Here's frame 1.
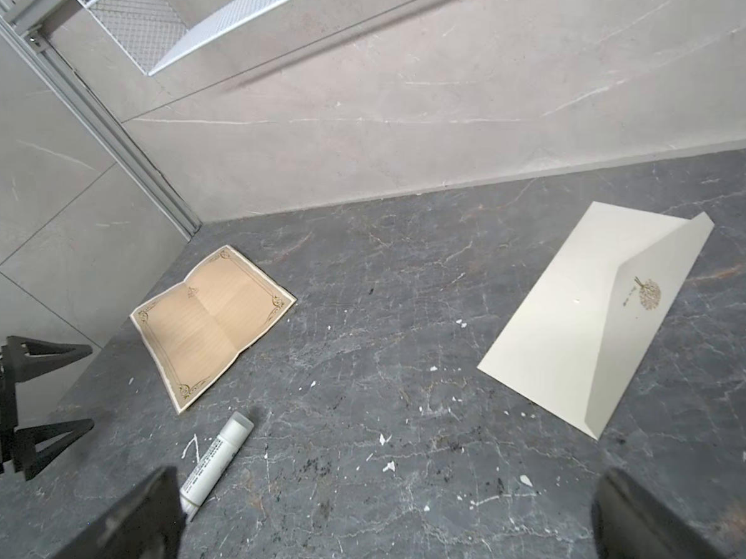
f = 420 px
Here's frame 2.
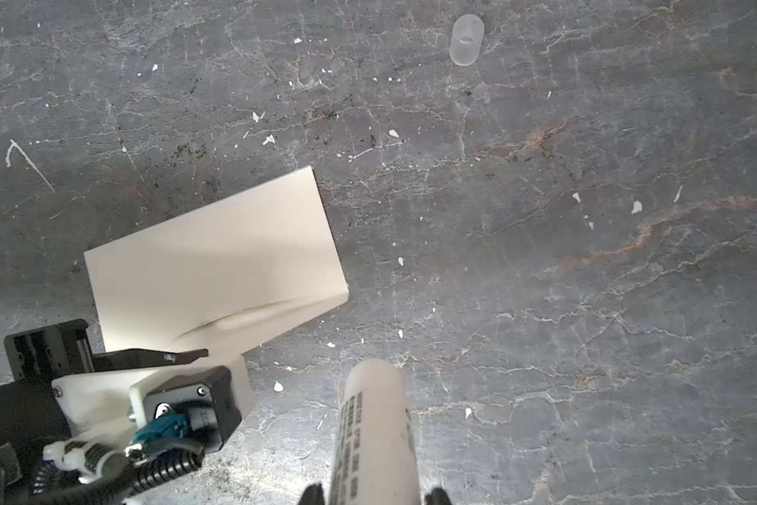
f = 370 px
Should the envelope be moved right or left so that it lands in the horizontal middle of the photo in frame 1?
left
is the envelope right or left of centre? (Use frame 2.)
left
